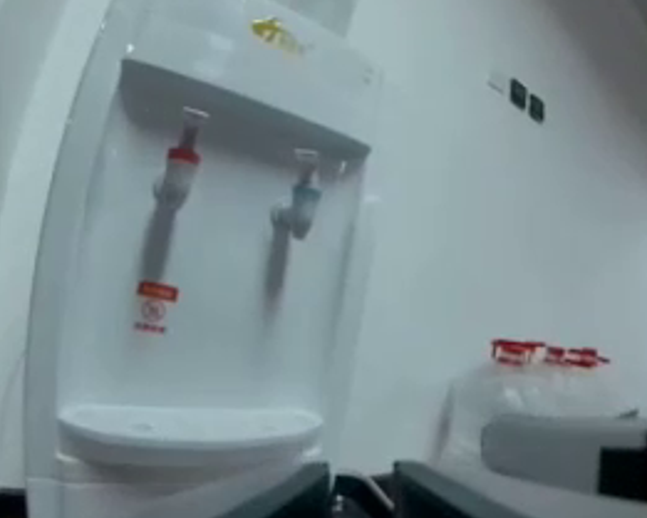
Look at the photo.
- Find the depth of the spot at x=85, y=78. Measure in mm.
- 250 mm.
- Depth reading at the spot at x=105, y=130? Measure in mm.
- 264 mm.
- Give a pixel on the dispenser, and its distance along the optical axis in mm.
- x=226, y=251, 338 mm
